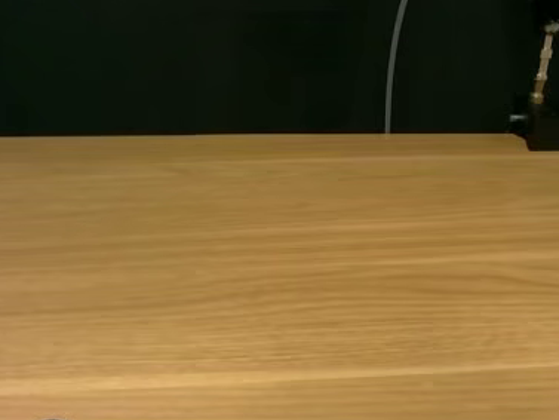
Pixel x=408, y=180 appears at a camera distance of 51.2 centimeters.
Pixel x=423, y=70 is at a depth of 68.1 centimeters.
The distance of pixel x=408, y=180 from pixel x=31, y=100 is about 44.8 centimeters.
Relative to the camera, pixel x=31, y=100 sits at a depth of 70.0 centimeters.
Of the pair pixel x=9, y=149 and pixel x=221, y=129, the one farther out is pixel x=221, y=129.
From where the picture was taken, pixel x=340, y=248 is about 41.7 centimeters away.
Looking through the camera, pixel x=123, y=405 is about 29.3 centimeters away.
